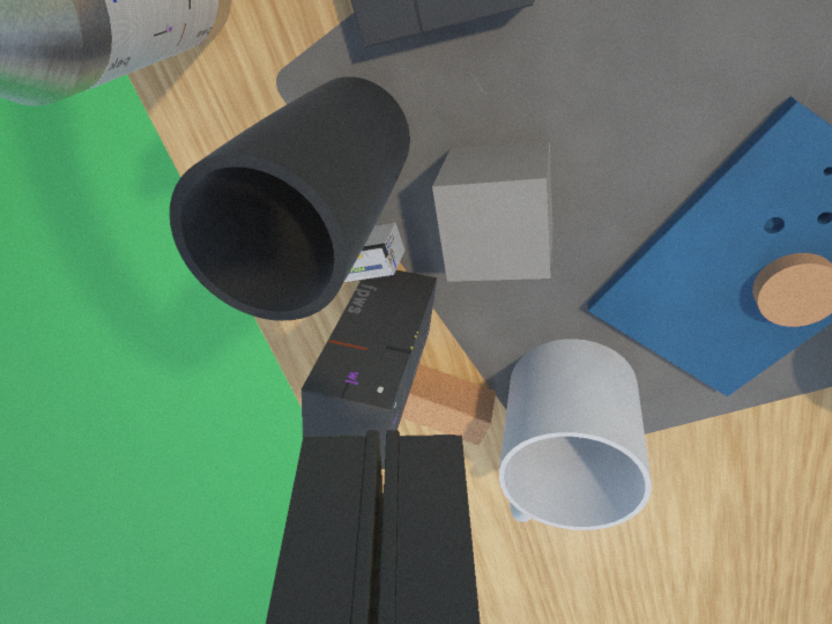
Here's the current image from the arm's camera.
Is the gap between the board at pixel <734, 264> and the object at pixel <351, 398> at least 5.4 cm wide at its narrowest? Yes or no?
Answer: yes
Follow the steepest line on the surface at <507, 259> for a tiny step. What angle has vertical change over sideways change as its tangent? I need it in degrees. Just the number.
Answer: 0
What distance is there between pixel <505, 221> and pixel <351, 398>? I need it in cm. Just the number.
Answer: 11.4
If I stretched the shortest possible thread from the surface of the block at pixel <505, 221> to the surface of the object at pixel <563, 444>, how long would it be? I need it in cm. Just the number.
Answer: 8.0
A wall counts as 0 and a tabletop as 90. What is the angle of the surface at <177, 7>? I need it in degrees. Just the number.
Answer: 0
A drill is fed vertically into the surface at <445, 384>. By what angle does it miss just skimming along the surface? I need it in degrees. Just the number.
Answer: 0
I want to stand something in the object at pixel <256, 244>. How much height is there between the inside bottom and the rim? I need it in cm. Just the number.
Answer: 12.7
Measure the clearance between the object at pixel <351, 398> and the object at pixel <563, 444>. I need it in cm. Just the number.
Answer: 6.4
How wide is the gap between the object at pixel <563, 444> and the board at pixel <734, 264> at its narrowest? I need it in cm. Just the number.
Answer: 2.0
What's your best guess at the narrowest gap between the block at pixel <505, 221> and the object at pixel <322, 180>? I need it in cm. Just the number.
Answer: 2.0
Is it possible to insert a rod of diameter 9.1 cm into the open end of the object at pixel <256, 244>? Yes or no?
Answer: no
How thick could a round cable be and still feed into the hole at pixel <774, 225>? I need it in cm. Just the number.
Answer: 1.0
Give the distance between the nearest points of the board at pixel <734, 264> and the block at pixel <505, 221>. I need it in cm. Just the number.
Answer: 4.7
